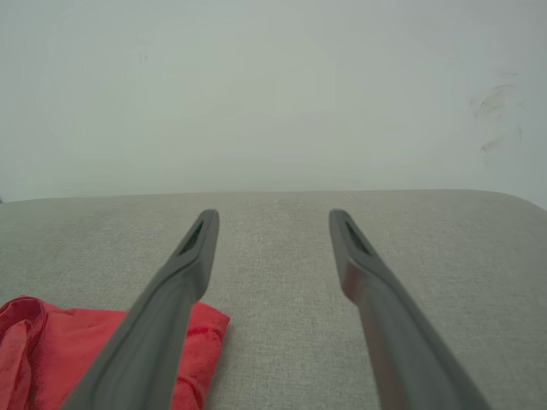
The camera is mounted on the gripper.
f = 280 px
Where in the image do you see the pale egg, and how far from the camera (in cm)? No pale egg visible.
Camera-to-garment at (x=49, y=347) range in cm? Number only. 20.5
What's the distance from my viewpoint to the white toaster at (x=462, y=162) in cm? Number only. No white toaster in this image.
